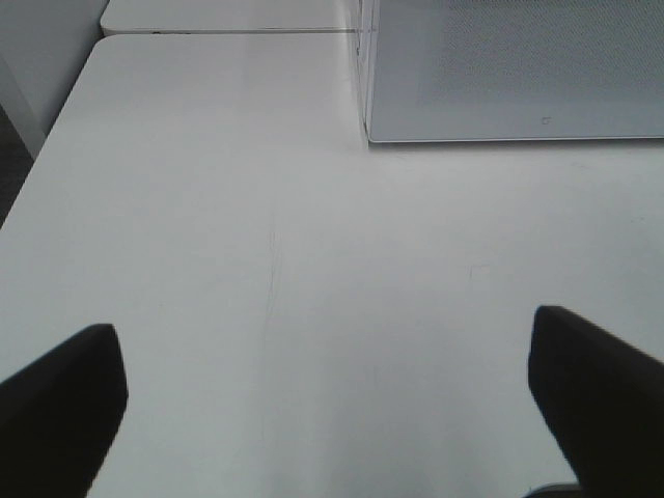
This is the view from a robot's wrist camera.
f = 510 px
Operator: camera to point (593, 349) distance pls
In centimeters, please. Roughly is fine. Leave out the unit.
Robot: 10
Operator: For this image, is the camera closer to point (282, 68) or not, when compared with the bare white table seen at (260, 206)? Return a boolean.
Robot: False
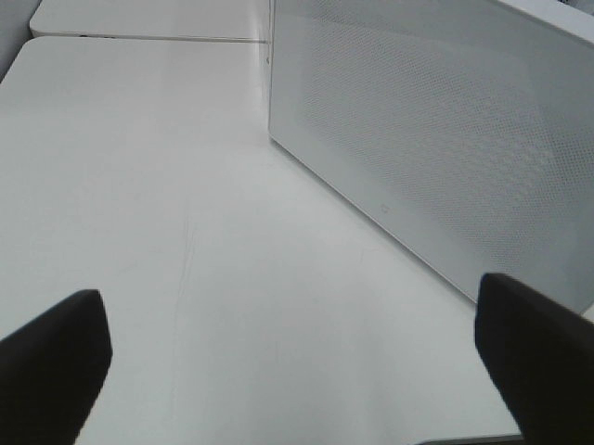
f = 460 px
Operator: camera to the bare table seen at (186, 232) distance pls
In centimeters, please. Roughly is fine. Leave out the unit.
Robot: 46
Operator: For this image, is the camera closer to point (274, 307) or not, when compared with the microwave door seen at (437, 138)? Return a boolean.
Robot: False
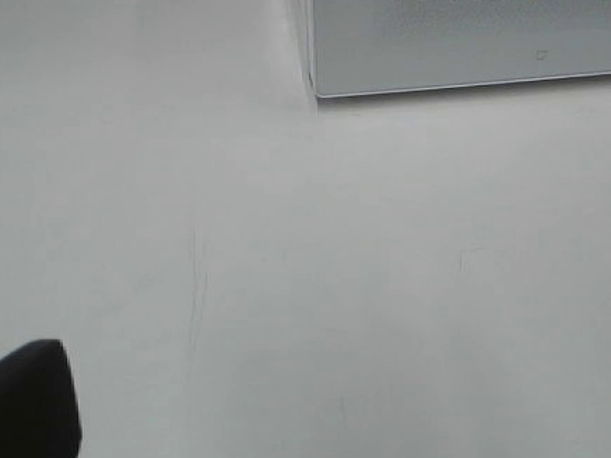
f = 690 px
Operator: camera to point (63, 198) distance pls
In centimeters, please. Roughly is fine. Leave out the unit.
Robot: 51
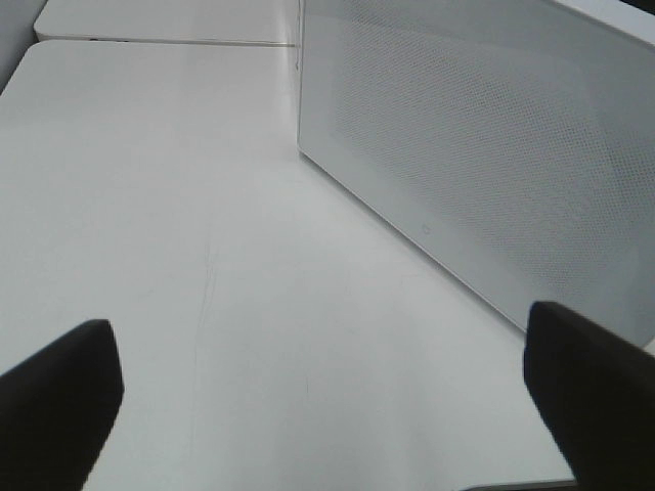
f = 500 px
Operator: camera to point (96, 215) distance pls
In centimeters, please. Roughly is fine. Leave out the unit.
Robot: 48
